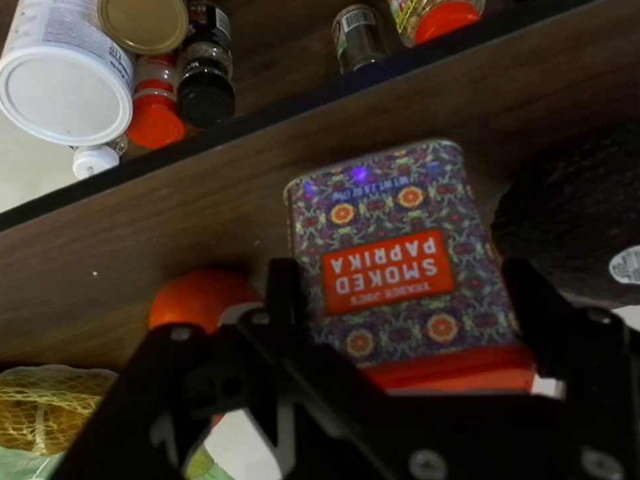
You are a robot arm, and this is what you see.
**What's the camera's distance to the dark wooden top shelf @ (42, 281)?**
24.4 cm.

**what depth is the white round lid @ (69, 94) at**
39.4 cm.

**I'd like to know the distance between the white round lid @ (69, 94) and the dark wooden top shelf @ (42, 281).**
21.4 cm.

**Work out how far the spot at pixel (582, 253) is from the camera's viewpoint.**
17.6 cm.

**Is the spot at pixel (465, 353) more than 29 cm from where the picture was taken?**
No.

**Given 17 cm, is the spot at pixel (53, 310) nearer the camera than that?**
No.

